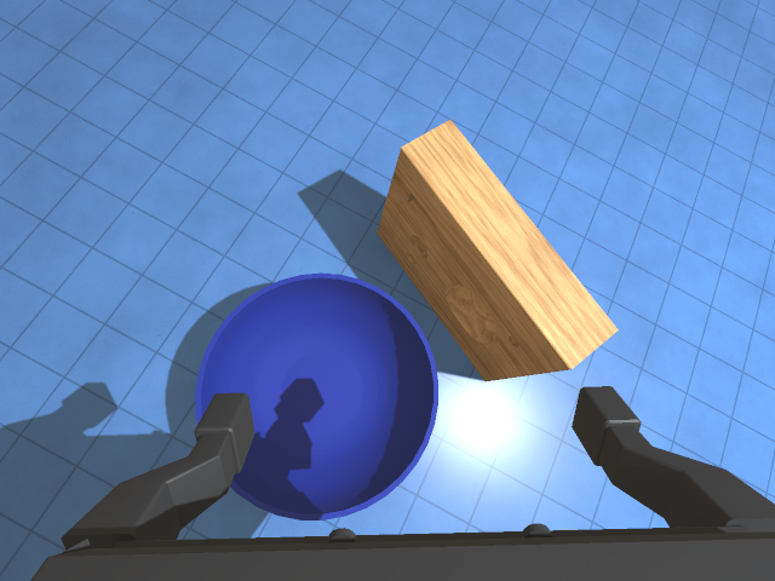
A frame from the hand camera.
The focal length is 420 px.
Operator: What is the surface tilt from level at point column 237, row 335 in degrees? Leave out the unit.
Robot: 68
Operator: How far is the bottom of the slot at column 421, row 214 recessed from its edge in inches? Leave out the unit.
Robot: 0.2
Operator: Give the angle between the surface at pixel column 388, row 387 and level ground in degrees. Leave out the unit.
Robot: 39
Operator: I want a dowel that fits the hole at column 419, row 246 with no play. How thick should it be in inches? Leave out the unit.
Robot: 0.7
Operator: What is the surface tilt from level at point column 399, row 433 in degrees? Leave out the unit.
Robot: 57
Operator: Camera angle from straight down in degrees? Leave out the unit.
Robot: 17
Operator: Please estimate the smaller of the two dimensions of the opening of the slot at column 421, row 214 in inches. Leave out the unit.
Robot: 0.5
